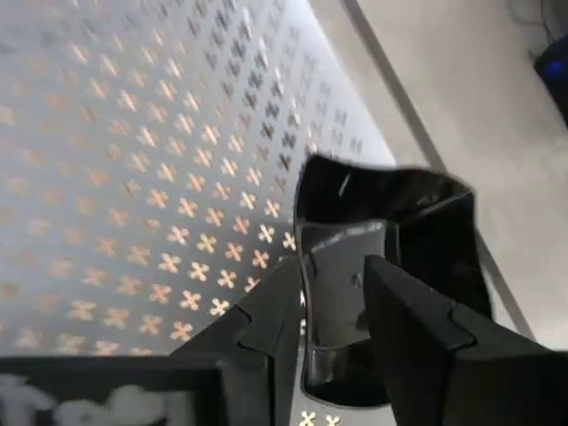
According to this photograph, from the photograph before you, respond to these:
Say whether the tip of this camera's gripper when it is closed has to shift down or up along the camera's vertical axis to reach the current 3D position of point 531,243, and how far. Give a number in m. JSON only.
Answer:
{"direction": "down", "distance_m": 0.119}

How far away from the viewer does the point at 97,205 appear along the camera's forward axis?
142 millimetres

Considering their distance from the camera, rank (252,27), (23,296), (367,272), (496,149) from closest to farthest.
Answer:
(367,272), (23,296), (252,27), (496,149)

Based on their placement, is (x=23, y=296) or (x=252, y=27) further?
(x=252, y=27)

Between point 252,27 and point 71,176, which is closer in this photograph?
point 71,176

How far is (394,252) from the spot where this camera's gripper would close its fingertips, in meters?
0.050

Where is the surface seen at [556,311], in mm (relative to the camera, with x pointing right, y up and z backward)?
(1220, -442, -1656)

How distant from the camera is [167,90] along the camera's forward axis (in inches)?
6.37

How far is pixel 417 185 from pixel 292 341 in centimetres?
9.9

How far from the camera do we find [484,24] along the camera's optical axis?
1910mm

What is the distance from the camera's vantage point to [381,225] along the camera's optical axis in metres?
0.152

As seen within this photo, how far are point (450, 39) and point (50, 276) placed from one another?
6.676 feet

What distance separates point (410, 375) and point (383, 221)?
8.6cm

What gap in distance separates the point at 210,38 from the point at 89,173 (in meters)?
0.080

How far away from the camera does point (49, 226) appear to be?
135mm

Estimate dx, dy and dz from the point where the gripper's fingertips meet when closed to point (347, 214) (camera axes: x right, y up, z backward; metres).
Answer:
(0.009, 0.018, -0.041)

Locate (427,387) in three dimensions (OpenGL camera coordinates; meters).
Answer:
(0.025, -0.030, -0.066)

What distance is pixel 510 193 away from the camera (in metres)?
1.700

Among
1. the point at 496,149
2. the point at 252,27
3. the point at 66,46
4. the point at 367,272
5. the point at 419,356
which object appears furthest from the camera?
the point at 496,149

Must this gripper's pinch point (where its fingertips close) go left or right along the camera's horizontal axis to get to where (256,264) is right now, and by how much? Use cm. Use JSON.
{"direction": "left", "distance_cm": 2.7}

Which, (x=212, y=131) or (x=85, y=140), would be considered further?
(x=212, y=131)

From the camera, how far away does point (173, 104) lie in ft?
0.529

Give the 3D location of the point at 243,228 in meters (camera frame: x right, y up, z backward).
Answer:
(-0.017, -0.007, -0.161)

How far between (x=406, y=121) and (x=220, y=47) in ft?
4.932

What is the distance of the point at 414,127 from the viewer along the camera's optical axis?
1559mm

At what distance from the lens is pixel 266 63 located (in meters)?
0.183

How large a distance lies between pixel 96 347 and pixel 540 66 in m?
2.513
